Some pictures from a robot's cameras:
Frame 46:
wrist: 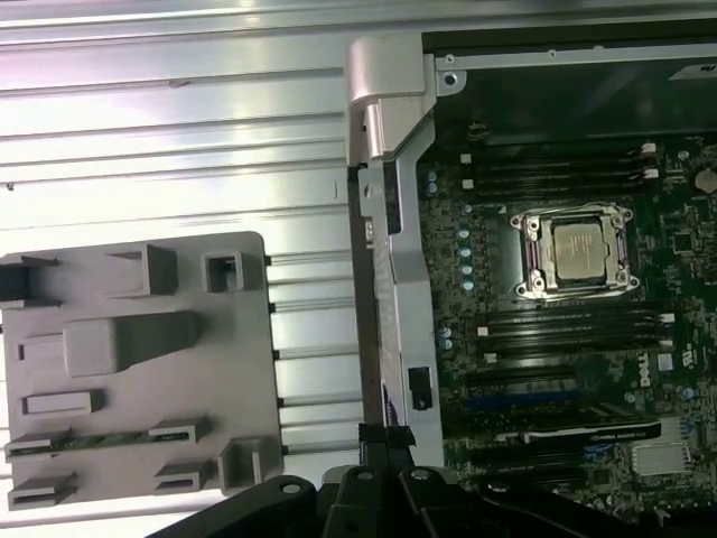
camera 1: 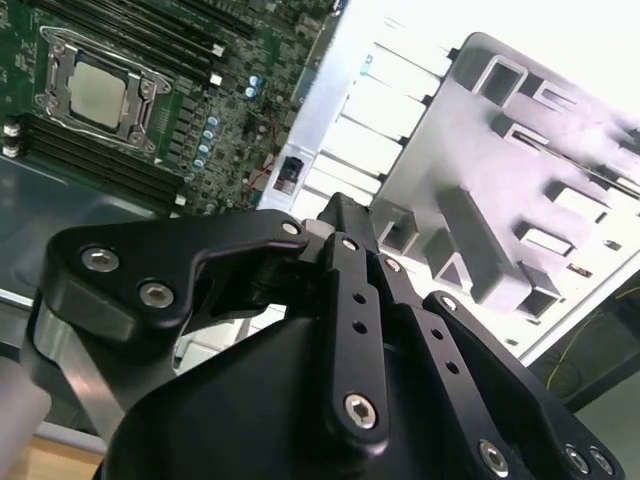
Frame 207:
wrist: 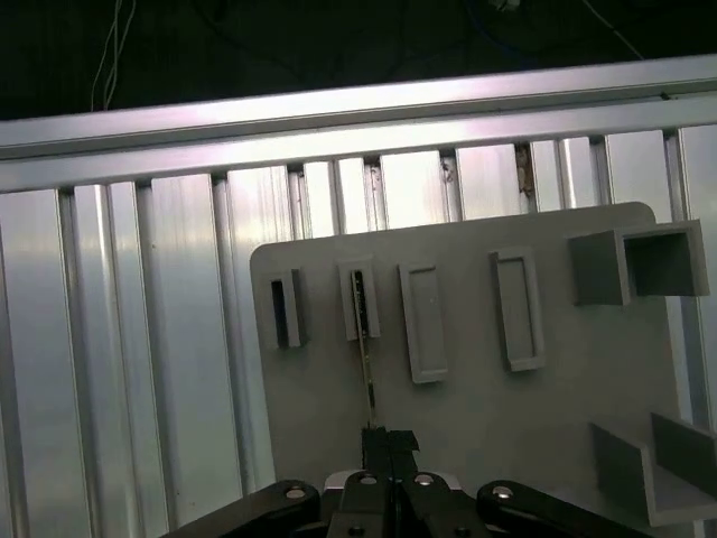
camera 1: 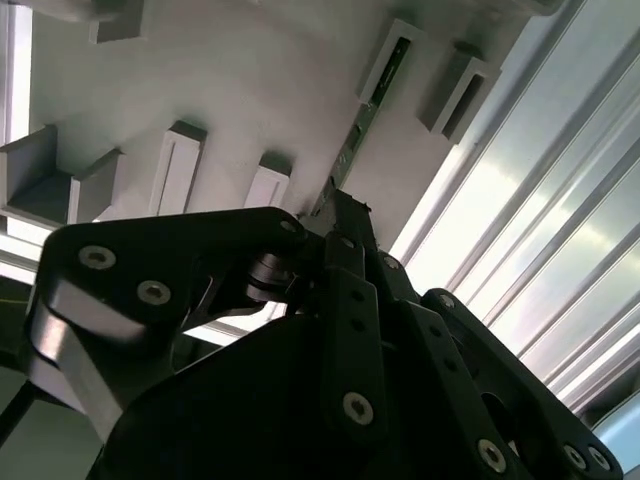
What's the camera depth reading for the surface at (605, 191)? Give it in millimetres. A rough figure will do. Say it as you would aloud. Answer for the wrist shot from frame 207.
two hundred thirty-five millimetres

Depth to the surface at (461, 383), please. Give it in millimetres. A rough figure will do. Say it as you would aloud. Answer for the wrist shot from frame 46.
three hundred fifty-four millimetres

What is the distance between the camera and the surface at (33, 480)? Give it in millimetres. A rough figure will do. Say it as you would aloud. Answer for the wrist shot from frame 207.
two hundred twenty-six millimetres

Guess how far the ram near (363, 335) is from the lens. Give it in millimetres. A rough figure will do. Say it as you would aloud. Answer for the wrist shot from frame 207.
two hundred three millimetres

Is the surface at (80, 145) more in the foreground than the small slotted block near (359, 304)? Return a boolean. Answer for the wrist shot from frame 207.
false

